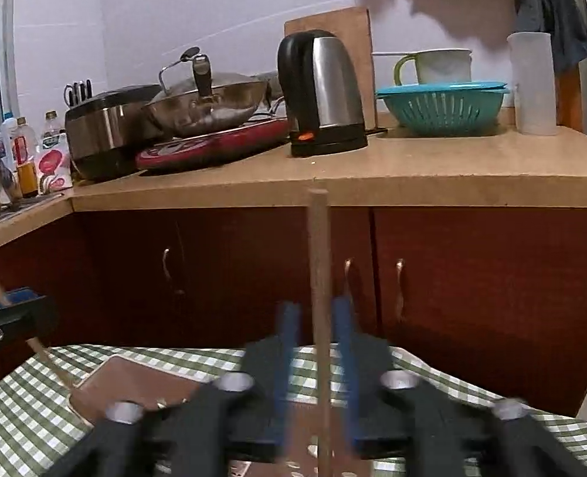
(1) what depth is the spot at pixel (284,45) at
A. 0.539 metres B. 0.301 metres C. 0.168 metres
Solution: A.
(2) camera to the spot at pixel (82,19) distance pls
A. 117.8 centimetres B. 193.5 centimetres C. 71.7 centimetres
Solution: A.
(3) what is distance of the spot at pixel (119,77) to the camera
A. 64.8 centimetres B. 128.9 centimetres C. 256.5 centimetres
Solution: B.
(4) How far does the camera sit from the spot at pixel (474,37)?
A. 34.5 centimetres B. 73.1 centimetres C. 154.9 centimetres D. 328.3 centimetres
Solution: B.
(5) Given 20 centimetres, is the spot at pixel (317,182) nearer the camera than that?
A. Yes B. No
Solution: B.
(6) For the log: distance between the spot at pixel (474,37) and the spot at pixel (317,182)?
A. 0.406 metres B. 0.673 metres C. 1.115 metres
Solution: B.
